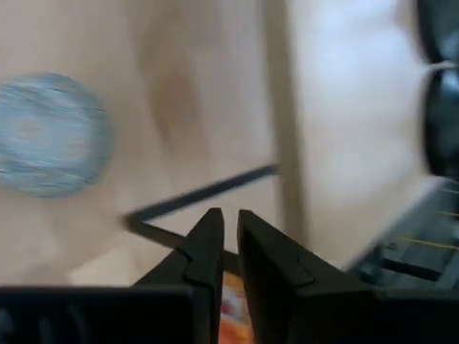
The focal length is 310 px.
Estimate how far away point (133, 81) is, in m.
0.218
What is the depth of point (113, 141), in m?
0.210
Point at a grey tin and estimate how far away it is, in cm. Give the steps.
Position in the image: (41, 136)
Edges: (39, 75), (46, 197)
Apparent size = sqrt((46 - 39)**2 + (197 - 75)**2) = 122 px
Physical size ~ 7.2 cm
Distance from the camera = focal length * physical size / apparent size = 310 * 7.2 / 122 = 18.3 cm
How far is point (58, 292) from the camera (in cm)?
3.5
